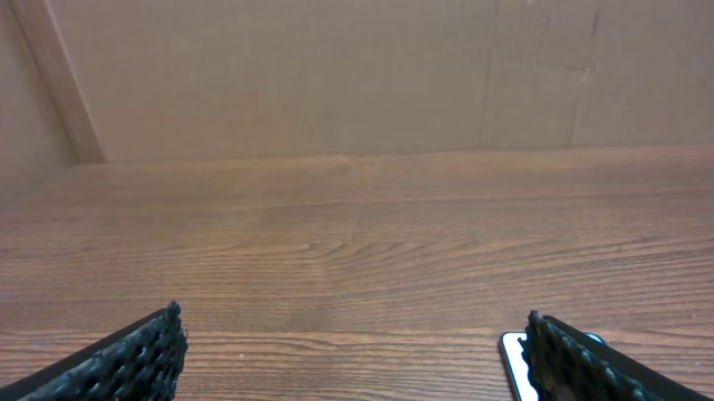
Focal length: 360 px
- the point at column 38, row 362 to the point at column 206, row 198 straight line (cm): 26.4
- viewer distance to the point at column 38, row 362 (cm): 29.3
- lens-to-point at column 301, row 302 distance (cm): 33.3
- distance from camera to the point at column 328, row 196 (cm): 50.1
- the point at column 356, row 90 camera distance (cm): 57.2
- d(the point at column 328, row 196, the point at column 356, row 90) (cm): 18.6
